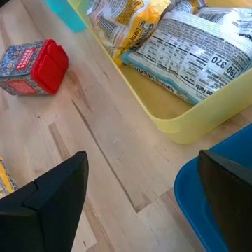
* **EE-frame vertical error the yellow tray seen at (233, 105):** 0.005 m up
* **finger alignment to the small red spice box seen at (30, 66):** 0.132 m to the left; 0.023 m up
* **lateral correction for the yellow tray seen at (233, 105):** 0.078 m to the right
* **the yellow tray seen at (233, 105) distance from viewpoint:** 0.188 m
* **the small red spice box seen at (30, 66) approach-axis distance ahead of gripper:** 0.198 m
